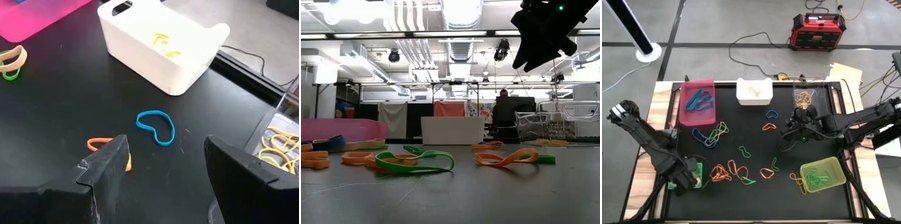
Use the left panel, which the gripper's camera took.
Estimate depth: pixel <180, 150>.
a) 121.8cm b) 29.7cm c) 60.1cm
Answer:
b
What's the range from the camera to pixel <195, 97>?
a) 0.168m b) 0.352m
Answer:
b
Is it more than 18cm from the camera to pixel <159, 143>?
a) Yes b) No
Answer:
a
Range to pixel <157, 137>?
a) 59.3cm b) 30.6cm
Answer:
b
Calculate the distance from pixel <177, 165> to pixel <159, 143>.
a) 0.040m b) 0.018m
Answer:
a
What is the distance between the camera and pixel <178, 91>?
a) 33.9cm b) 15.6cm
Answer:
a
